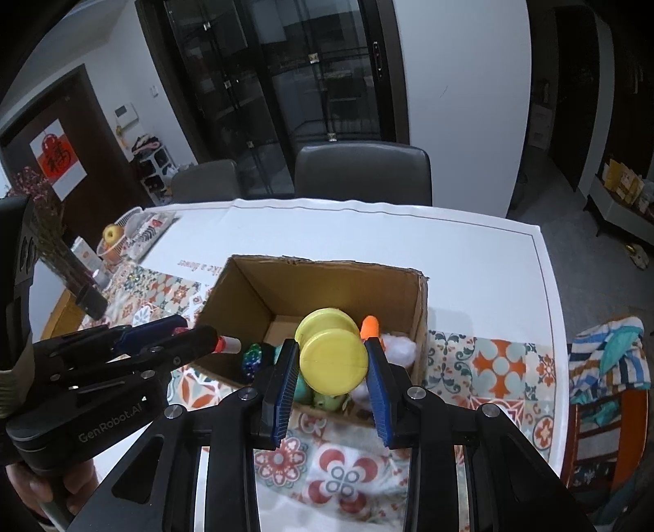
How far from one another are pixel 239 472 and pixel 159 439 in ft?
0.097

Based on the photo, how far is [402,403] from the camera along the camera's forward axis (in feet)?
0.230

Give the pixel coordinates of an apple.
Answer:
[112, 240]

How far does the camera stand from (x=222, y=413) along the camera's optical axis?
61 millimetres

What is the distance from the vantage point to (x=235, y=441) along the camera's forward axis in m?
0.051

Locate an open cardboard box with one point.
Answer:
(413, 303)

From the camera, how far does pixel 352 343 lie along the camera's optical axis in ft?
0.339

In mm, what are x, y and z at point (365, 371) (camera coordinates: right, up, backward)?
(17, -41, -102)

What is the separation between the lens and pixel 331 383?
101 mm

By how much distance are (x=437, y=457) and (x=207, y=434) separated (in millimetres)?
62

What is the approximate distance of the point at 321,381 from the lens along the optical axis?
0.102 meters

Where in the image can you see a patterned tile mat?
(502,364)

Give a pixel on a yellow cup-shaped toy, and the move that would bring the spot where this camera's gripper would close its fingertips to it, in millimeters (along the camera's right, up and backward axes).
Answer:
(333, 360), offset (2, 0, 28)

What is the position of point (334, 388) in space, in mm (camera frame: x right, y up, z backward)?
(4, -49, -101)

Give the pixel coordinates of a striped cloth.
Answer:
(609, 360)

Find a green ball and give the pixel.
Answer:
[254, 356]

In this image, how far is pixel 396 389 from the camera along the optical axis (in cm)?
7.6

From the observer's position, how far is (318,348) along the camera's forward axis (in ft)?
0.337
